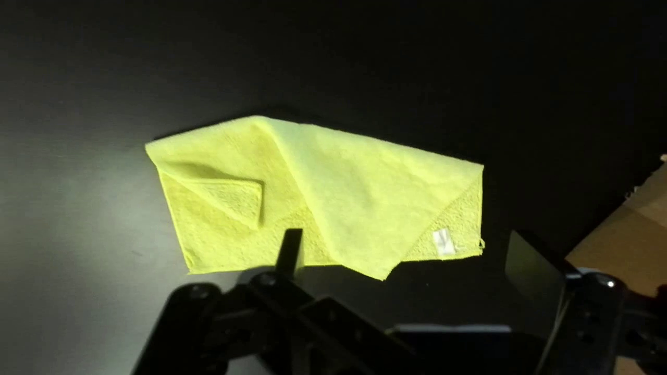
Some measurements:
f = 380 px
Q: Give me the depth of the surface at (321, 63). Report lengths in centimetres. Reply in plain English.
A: 40 cm, roughly.
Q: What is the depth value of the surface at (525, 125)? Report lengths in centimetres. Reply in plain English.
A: Estimated at 42 cm.
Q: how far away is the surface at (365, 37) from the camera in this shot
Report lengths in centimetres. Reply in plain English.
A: Around 38 cm.
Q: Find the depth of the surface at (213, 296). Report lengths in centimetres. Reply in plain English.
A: Somewhere near 11 cm.
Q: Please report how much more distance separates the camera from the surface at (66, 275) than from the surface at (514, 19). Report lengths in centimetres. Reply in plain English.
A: About 11 cm.
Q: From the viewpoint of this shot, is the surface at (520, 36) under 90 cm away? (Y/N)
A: Y
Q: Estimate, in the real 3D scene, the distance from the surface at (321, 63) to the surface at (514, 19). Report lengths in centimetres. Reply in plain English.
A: It comes to 20 cm.
